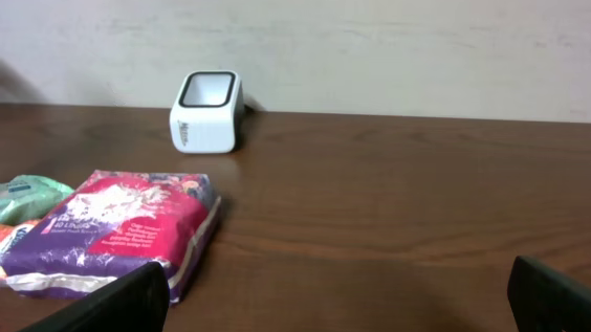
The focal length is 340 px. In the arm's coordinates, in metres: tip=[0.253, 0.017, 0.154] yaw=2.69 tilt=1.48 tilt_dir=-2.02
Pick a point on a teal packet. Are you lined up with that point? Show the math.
Teal packet: at (31, 194)
Where the gripper would land if lowered vertically: below the picture
Error right in the picture ≈ -0.306 m
Error up in the picture ≈ 0.214 m
Picture right, in the arm's axes = (cos(yaw), sin(yaw)) = (cos(2.69), sin(2.69)) = (-0.900, 0.436)
Picture up, in the arm's axes = (-sin(yaw), cos(yaw)) = (-0.436, -0.900)
Move = error right × picture right + error up × picture up = -0.306 × (-0.900, 0.436) + 0.214 × (-0.436, -0.900) = (0.182, -0.326) m
Target = tip + move = (0.253, 0.017) + (0.182, -0.326) = (0.435, -0.309) m
Length of the move = √(0.182² + (-0.326)²) = 0.373 m
Lined up (within 0.02 m)? 0.373 ≥ 0.02, so no
